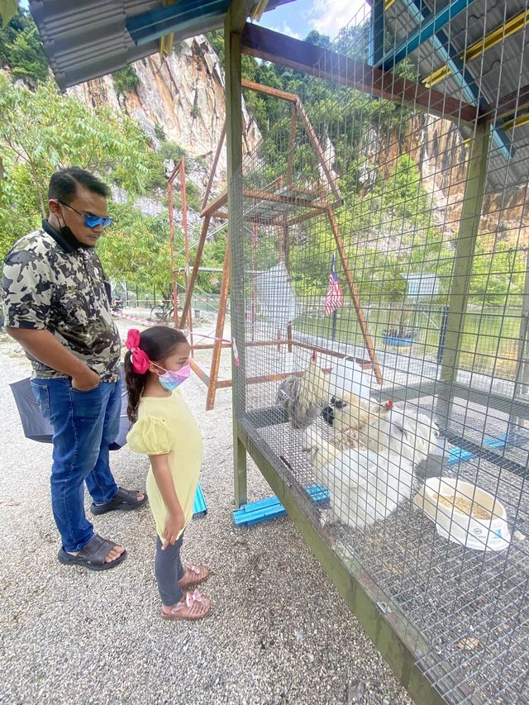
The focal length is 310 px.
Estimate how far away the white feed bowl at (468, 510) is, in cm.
117.5
